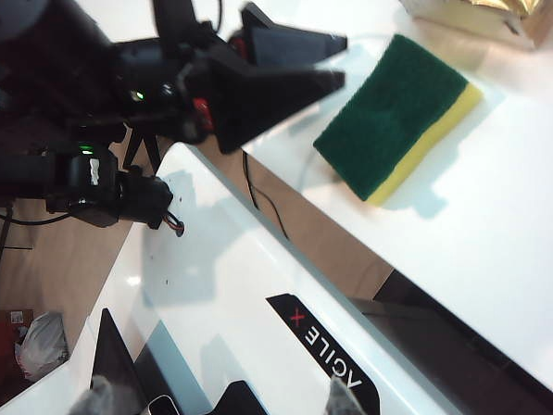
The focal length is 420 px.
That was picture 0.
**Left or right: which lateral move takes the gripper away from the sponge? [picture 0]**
left

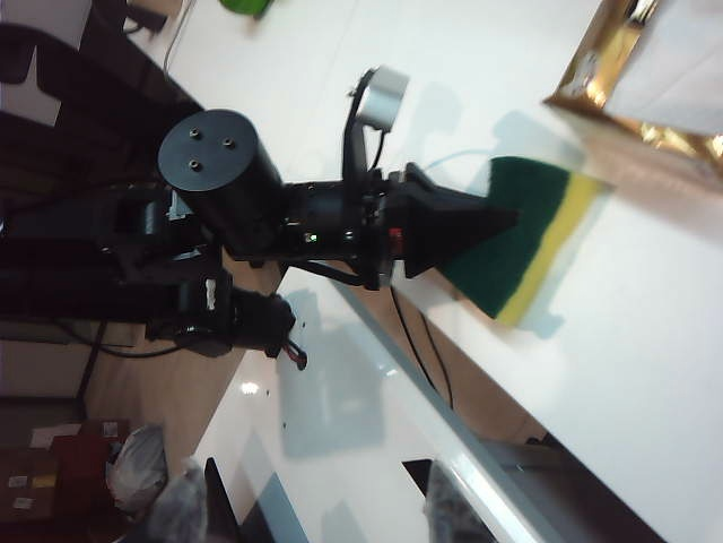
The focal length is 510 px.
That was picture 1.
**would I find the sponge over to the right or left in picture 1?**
right

